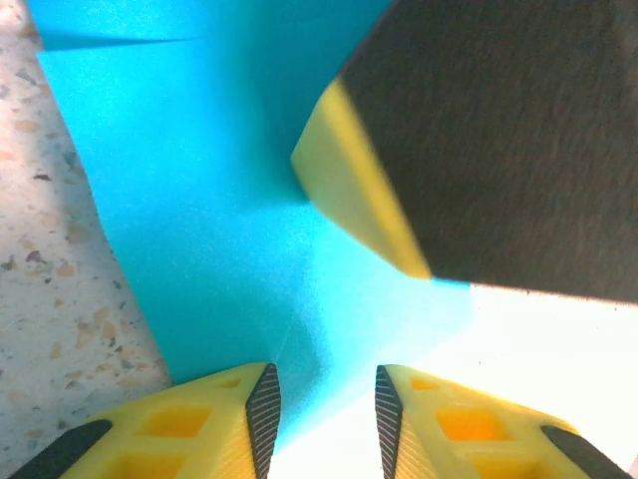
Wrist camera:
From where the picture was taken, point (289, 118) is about 91mm away.
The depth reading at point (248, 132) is 86mm.
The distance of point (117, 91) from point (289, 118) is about 36mm.
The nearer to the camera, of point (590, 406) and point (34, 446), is point (34, 446).
